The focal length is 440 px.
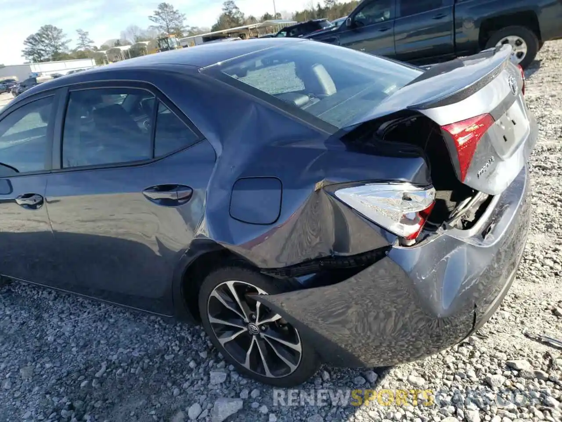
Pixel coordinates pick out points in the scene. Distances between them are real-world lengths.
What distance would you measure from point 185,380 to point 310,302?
3.44 ft

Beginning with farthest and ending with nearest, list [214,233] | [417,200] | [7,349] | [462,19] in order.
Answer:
[462,19]
[7,349]
[214,233]
[417,200]

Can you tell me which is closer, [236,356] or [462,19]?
[236,356]

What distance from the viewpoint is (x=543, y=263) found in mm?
2816

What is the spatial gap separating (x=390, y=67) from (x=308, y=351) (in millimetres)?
1872

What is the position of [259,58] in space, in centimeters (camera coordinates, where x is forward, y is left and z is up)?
(259, 13, 89)

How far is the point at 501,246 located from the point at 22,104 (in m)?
3.01

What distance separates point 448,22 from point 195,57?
7.07 metres

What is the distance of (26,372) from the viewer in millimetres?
2752

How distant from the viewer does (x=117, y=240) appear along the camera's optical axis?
2506mm

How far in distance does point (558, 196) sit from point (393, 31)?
627 cm

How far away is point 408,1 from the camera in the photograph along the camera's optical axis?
861 cm

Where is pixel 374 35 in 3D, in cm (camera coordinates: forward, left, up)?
(912, -191, 360)

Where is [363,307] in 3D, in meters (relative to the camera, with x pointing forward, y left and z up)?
(1.78, -0.33, -0.39)

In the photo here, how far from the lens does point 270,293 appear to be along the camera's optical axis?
2012 mm

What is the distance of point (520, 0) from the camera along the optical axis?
7371 millimetres

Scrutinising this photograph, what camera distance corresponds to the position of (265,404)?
223 cm

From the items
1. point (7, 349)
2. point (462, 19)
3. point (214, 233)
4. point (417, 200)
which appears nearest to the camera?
point (417, 200)

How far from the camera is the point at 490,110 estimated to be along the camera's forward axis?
186 cm

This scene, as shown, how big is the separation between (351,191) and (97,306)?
2.46m

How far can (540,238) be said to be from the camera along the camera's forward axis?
10.1 ft

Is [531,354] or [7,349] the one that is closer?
[531,354]

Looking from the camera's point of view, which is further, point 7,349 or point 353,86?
point 7,349
